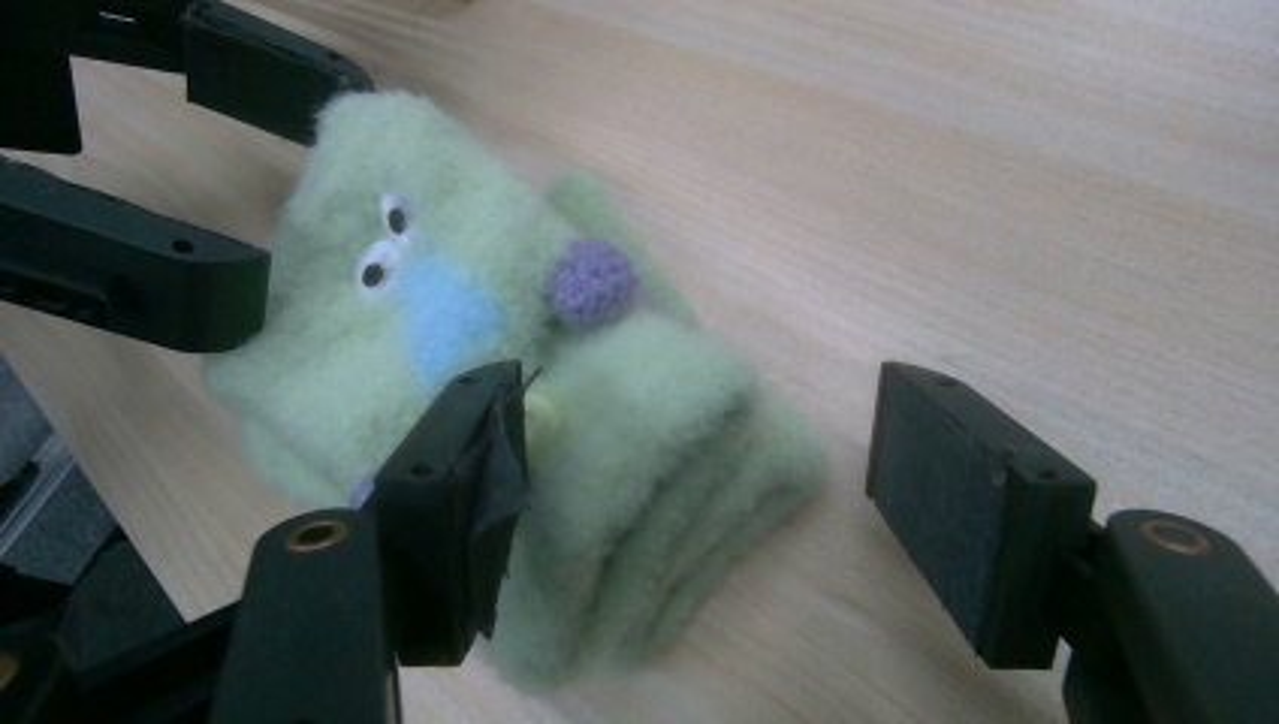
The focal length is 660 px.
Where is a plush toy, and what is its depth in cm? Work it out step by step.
Position in the image: (444, 273)
Edges: (284, 215), (724, 568)
Size in pixels = sqrt((724 - 284)^2 + (568 - 215)^2) = 564 px
True size: about 10.8 cm
Distance = focal length * true size / size in pixels = 660 * 10.8 / 564 = 12.6 cm
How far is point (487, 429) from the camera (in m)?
0.078
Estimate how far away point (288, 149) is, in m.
0.210
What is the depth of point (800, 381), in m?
0.128
